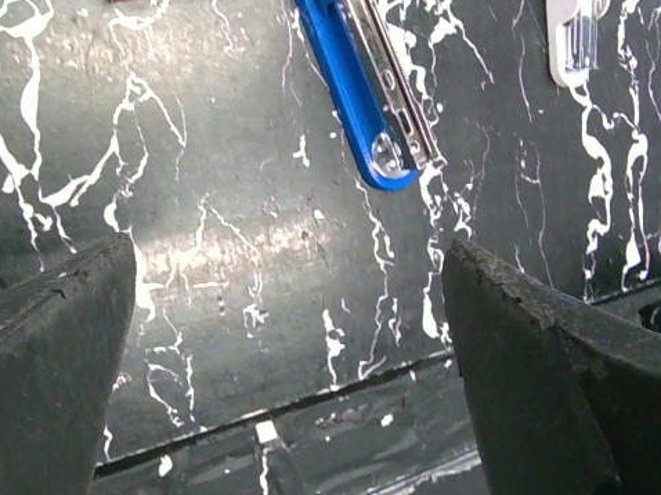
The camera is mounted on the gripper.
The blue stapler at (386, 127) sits 17.4 centimeters from the gripper's fingertips.
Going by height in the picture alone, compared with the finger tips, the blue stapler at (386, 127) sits higher.
